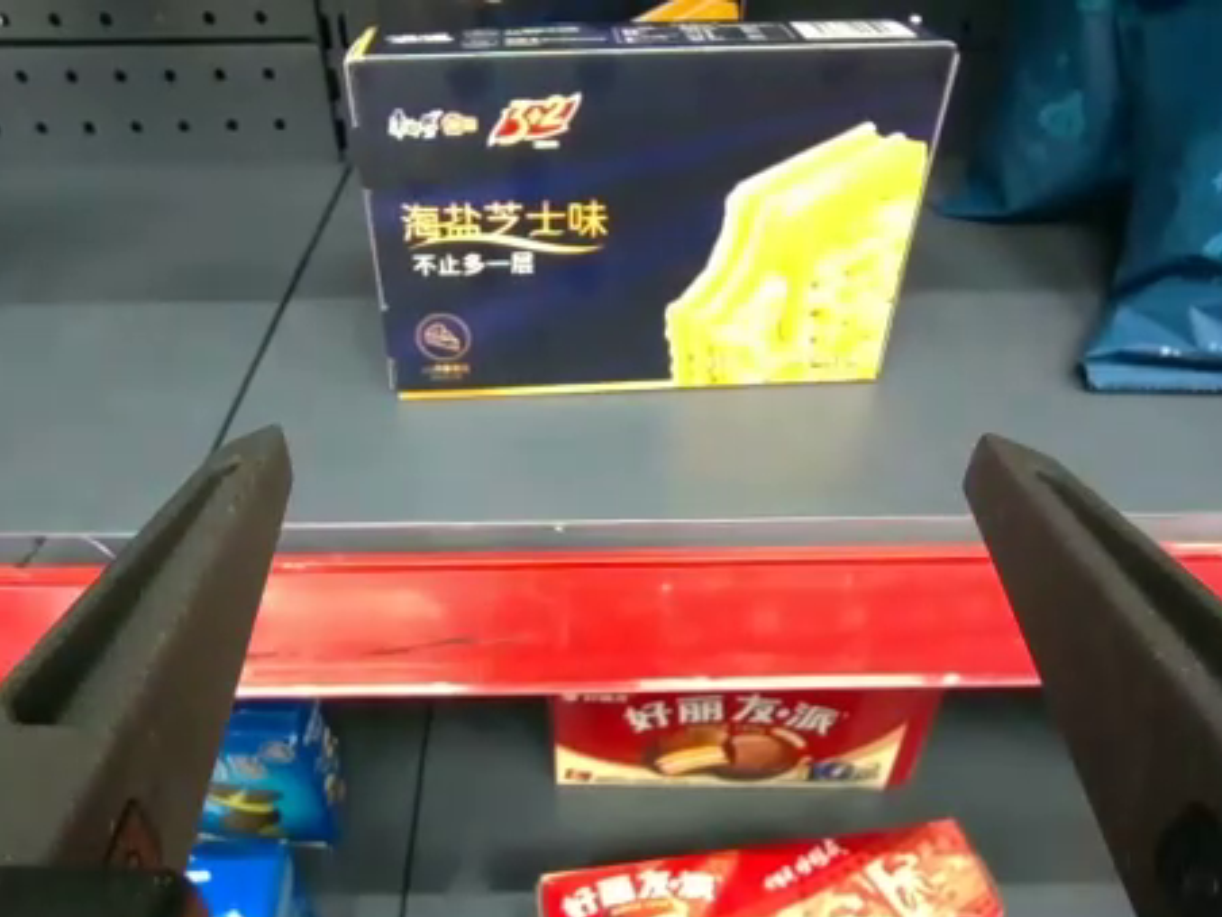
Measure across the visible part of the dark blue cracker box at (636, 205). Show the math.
True span ≈ 15.6 cm
Edge pixels: (368, 215), (919, 195)
Apparent span = √((919 − 368)² + (215 − 195)²) = 551 px
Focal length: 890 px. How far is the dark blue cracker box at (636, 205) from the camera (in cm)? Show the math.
Distance = focal length × true span ÷ apparent span = 890 × 15.6 ÷ 551 = 25.2 cm
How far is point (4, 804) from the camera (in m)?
0.066
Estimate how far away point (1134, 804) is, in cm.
8.8
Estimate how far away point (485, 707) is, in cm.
65.8
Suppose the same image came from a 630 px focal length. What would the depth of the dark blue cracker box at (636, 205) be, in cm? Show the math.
Distance = focal length × true span ÷ apparent span = 630 × 15.6 ÷ 551 = 17.8 cm
